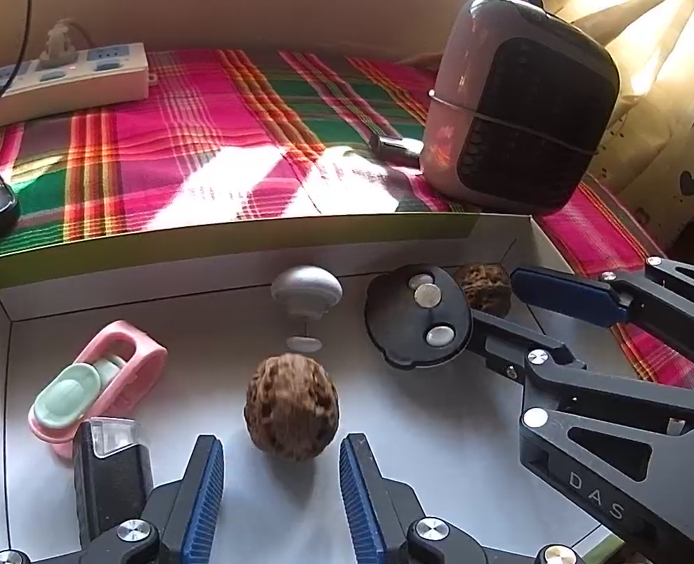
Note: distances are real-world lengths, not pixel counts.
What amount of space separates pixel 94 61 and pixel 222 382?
27.2 cm

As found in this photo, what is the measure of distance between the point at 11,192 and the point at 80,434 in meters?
0.15

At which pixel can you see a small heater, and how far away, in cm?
(519, 102), 21.2 cm

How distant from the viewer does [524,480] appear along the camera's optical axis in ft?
0.48

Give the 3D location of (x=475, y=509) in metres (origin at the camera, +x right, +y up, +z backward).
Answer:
(0.048, -0.078, -0.134)

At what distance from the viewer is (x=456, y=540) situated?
7.2 cm

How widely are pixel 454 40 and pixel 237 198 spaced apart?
5.82 inches

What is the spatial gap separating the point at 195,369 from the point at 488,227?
0.14 m

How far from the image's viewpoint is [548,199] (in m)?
0.26

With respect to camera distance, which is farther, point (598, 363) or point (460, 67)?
point (460, 67)

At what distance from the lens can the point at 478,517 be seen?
13.2cm

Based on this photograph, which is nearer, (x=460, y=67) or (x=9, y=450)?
(x=9, y=450)

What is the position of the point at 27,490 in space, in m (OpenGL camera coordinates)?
(-0.096, -0.062, -0.093)

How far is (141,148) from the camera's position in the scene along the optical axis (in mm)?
225

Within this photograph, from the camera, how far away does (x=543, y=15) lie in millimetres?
187

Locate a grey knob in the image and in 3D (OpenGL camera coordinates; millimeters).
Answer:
[306, 292], at (-14, -4, -150)

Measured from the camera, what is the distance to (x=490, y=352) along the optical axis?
0.15 metres

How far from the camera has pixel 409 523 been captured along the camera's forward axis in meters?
0.08

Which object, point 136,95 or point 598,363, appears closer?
point 598,363
